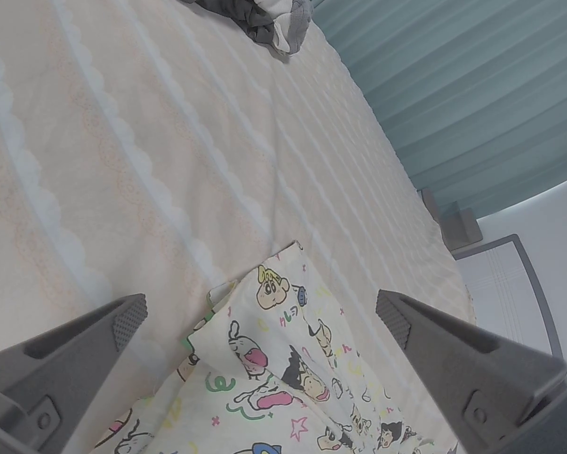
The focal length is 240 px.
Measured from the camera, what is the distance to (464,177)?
1.384 metres

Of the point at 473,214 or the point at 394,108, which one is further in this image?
the point at 473,214

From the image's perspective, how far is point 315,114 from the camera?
463 mm

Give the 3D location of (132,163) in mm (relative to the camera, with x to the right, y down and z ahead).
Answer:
(-113, -44, 159)

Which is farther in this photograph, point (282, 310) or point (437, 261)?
point (437, 261)

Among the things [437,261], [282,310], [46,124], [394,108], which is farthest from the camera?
[394,108]

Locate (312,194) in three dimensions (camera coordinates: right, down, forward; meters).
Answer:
(0.041, -0.045, 0.348)

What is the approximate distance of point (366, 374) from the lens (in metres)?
0.315

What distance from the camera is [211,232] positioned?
0.656ft

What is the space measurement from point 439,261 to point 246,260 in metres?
0.907

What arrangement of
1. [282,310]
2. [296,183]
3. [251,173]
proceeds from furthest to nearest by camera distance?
[296,183]
[251,173]
[282,310]

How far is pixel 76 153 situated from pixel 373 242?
1.596ft

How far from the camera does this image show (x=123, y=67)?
6.37 inches

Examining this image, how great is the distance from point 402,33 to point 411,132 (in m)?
0.575

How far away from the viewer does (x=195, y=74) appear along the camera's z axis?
230 mm

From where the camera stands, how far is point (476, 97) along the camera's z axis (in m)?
1.037

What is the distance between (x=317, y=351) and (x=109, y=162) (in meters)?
0.263

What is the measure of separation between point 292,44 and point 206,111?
0.305 meters

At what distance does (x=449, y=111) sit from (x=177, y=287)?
1.576 meters

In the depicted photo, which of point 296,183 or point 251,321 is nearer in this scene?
point 251,321

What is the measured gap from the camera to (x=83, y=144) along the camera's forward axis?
130 mm

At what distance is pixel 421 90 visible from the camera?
1140mm

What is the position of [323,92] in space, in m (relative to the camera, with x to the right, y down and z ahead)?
(0.107, -0.337, 0.558)
